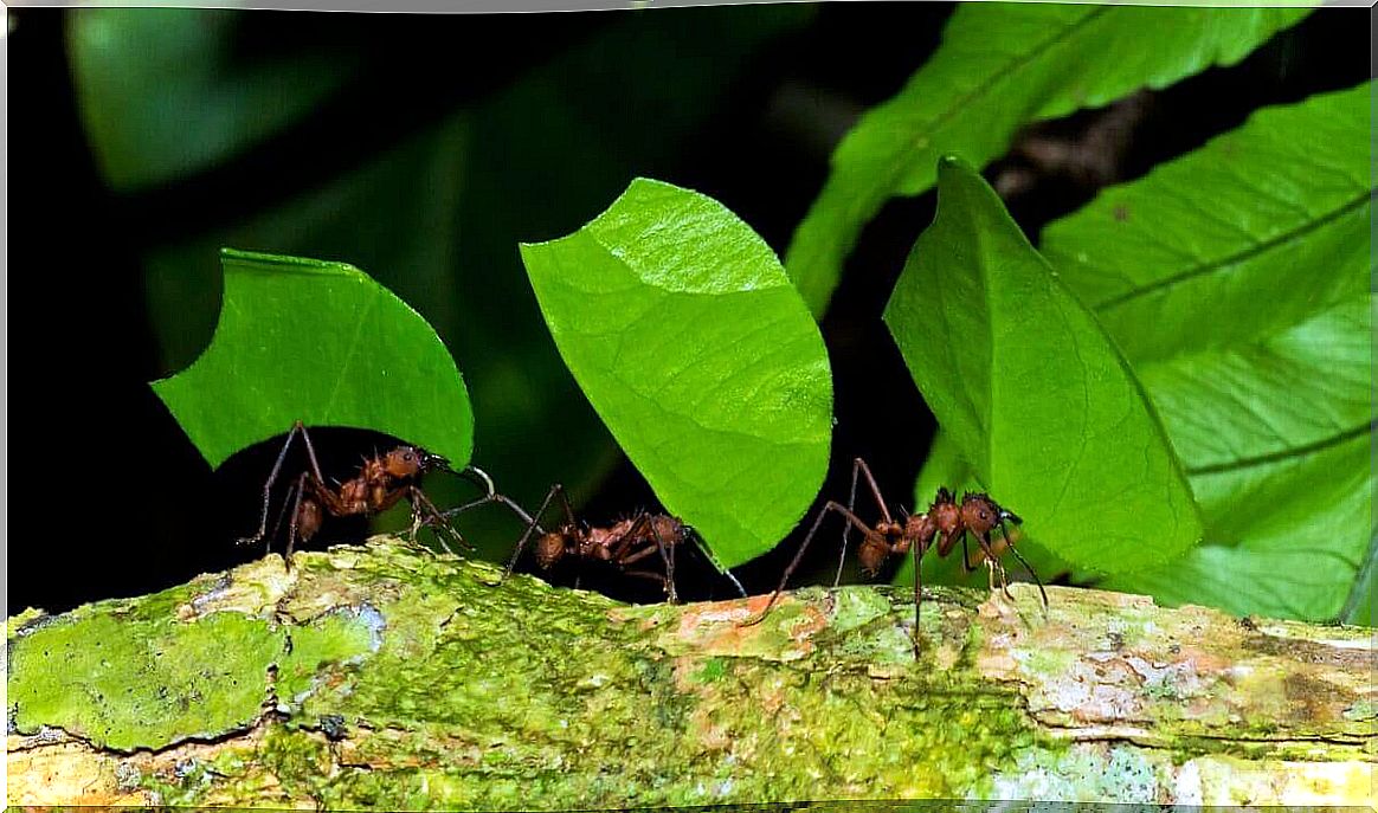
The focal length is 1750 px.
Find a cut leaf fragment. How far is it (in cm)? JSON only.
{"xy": [1034, 391], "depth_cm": 7.6}
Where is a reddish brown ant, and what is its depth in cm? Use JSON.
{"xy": [599, 539], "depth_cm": 8.7}
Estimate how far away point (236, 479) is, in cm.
8.8
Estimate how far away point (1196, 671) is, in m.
0.073
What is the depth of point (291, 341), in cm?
8.4
